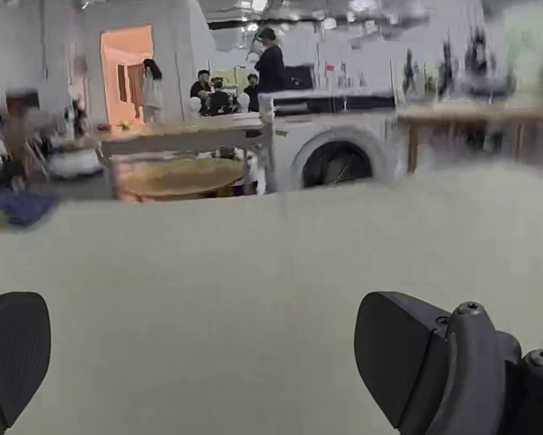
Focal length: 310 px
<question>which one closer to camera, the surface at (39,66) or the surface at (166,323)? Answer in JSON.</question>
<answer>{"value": "surface at (166,323)"}</answer>
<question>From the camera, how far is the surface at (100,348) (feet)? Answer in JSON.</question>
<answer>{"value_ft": 1.2}</answer>
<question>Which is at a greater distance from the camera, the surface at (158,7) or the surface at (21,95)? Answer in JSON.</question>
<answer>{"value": "surface at (158,7)"}</answer>
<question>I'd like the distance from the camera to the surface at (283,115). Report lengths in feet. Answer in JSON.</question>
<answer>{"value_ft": 4.1}</answer>
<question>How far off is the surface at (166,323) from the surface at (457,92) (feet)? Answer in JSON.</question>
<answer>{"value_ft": 18.8}</answer>
